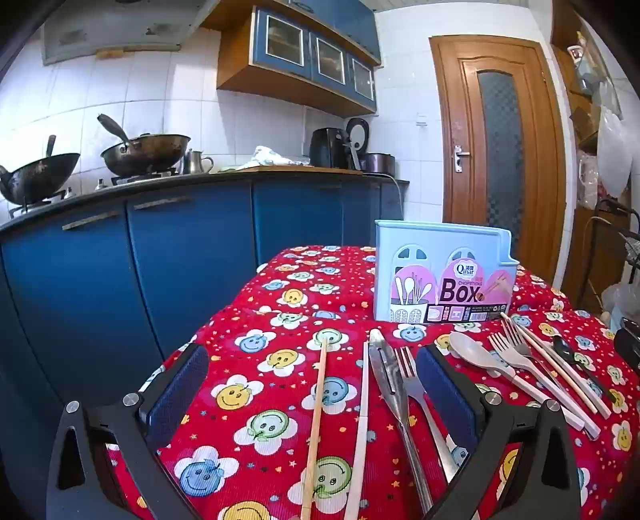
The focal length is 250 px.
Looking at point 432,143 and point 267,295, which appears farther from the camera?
point 432,143

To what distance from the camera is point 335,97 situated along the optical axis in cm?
121.3

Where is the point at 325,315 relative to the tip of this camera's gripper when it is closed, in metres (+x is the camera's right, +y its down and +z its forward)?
(0.014, 0.018, 0.177)

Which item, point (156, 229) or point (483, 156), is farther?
point (483, 156)

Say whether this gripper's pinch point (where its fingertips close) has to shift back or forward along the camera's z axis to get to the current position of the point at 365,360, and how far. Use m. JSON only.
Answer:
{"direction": "forward", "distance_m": 0.068}

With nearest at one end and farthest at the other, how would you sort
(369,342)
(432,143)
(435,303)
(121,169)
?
1. (369,342)
2. (435,303)
3. (121,169)
4. (432,143)

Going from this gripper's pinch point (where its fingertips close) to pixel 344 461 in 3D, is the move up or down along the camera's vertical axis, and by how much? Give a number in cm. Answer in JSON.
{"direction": "down", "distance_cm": 7.7}

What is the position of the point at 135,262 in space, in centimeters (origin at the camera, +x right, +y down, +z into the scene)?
(-43.8, -2.9, 48.9)

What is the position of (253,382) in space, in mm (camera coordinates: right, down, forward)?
(-50, 88, 183)

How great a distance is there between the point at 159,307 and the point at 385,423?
622 millimetres

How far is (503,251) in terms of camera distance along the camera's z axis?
26.7cm

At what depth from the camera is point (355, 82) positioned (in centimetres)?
124.0

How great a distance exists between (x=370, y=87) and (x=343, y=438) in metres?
1.948

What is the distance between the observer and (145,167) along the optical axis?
0.594m

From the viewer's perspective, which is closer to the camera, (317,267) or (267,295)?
(267,295)

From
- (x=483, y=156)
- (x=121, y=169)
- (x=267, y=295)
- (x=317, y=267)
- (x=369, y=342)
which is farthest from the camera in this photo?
(x=483, y=156)

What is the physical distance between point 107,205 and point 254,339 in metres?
0.494

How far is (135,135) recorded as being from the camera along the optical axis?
720 mm

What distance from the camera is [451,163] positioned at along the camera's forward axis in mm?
1290

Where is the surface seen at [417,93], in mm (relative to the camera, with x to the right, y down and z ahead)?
(709, -1255, 1264)

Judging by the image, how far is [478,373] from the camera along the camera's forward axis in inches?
6.62

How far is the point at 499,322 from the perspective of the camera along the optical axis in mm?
234

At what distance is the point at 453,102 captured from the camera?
112.1 centimetres

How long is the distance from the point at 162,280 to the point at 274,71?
1.006m

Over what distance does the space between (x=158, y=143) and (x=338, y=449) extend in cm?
82.2

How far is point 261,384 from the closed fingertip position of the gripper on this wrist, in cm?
8.5

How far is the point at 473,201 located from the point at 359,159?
79.0 centimetres
